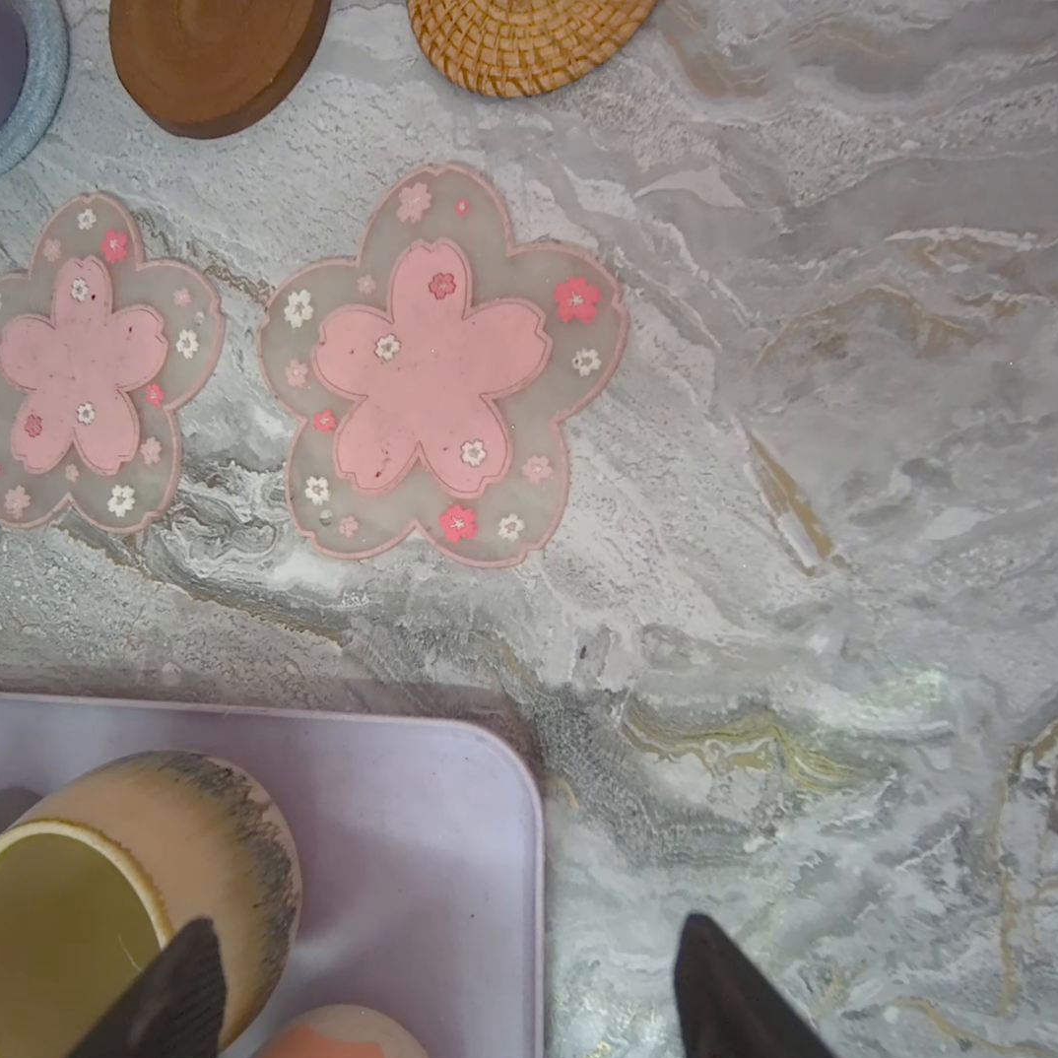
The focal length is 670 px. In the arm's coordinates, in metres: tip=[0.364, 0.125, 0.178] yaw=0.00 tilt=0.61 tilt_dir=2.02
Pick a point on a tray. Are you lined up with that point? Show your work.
Tray: pixel (408, 802)
Spot straight below the gripper: (559, 750)
Error right in the picture ≈ -0.060 m
Error up in the picture ≈ -0.021 m
Picture right, in the arm's axes = (cos(yaw), sin(yaw)) = (cos(0.00), sin(0.00)) = (1.000, 0.000)
Picture up, in the arm's axes = (-sin(yaw), cos(yaw)) = (0.000, 1.000)
Move = error right × picture right + error up × picture up = -0.060 × (1.000, 0.000) + (-0.021) × (0.000, 1.000) = (-0.060, -0.021) m
Target = tip + move = (0.364, 0.125) + (-0.060, -0.021) = (0.304, 0.104) m
Length of the move = √((-0.060)² + (-0.021)²) = 0.064 m
Lined up (within 0.02 m)? 0.064 ≥ 0.02, so no
